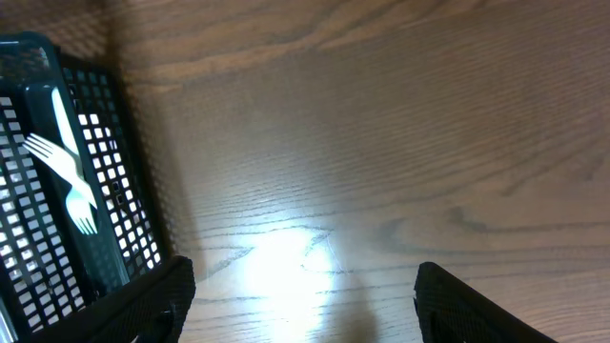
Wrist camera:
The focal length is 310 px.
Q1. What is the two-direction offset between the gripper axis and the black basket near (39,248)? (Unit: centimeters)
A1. left: 26.5, then down: 12.8

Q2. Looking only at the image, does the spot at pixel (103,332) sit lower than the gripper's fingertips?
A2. yes

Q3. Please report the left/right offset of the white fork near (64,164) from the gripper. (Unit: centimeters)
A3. left: 24.5

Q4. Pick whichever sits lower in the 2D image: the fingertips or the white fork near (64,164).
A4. the fingertips

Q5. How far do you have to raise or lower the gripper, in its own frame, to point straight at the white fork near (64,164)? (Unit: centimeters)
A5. down: 5.4

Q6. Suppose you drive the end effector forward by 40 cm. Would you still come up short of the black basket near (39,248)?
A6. no

